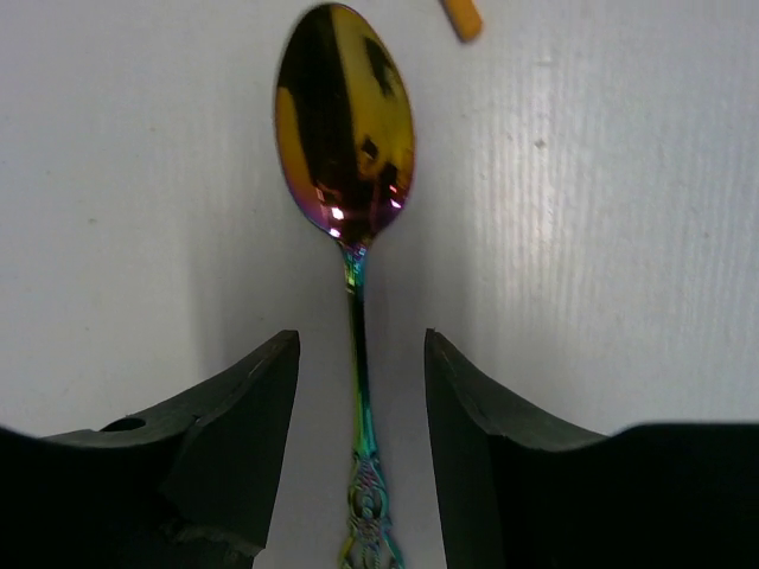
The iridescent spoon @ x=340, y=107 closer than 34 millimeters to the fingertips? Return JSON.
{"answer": false}
